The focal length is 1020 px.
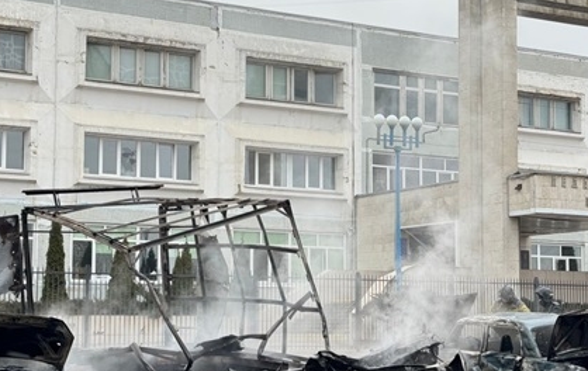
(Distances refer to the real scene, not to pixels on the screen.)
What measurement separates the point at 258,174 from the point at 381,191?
4940 millimetres

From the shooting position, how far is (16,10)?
32625mm

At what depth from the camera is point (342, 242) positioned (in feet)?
122

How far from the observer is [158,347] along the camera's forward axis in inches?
549

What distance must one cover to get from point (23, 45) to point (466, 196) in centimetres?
1506

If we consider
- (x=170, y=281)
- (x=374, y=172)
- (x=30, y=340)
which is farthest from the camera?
(x=374, y=172)

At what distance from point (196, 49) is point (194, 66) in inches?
25.3

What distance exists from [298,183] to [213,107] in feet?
14.0

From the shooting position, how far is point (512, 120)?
27767 mm

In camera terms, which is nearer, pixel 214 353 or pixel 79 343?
pixel 214 353

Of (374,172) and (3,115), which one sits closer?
(3,115)

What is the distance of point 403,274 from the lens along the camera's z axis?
2728 centimetres

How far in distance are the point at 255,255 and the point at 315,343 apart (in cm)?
269

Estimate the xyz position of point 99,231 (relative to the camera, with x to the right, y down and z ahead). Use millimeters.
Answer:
(-2519, 592, 13337)

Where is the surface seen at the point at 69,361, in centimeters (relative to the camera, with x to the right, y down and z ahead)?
(-291, 229, 1338)

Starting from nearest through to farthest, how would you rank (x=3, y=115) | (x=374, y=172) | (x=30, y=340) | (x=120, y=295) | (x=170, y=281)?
(x=30, y=340) < (x=170, y=281) < (x=120, y=295) < (x=3, y=115) < (x=374, y=172)

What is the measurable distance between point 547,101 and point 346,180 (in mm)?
10736

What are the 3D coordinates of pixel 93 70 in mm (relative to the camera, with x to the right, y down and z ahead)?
(-6635, -3796, 34240)

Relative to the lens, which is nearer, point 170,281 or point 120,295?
point 170,281

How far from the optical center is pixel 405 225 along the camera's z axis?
34.3m

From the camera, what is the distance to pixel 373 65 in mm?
38273

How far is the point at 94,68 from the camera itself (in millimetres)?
34303

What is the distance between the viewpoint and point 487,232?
28.0 metres
